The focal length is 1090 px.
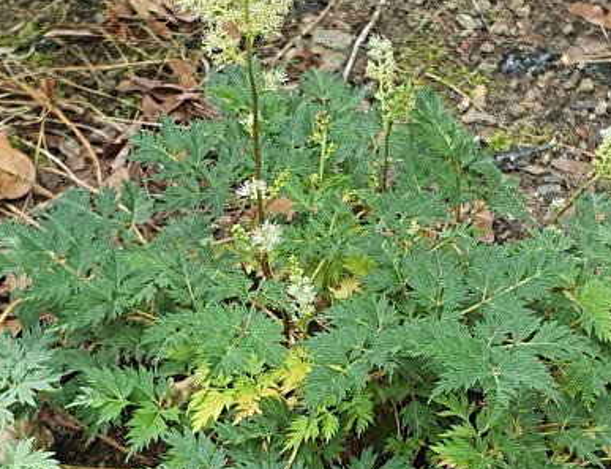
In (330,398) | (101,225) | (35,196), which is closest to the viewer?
(330,398)

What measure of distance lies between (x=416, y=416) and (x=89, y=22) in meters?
1.90

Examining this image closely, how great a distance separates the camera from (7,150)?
10.4 ft

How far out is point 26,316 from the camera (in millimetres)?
2491

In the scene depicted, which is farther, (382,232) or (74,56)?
(74,56)

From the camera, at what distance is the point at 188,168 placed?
99.3 inches

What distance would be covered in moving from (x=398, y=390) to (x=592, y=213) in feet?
2.09

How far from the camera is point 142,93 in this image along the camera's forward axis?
3.37 metres

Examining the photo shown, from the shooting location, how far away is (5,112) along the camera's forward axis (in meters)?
3.30

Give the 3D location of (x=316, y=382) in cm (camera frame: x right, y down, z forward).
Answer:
(2, 29, 209)

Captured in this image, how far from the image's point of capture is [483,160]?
252cm

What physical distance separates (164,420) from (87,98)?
1350 mm

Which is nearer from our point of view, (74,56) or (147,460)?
(147,460)

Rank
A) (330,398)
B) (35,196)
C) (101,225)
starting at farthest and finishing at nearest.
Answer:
1. (35,196)
2. (101,225)
3. (330,398)

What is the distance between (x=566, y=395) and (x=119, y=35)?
1927 mm

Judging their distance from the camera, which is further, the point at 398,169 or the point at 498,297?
the point at 398,169

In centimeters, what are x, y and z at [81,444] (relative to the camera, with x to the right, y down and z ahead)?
(-54, 50, 260)

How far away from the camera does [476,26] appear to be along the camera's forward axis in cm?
359

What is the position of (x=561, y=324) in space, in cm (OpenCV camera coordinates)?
(55, 19, 234)

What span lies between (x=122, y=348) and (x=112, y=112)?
1064 millimetres

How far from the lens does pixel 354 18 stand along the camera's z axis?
11.8 feet

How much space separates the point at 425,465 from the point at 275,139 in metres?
0.83

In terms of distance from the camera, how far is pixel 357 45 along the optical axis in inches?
138
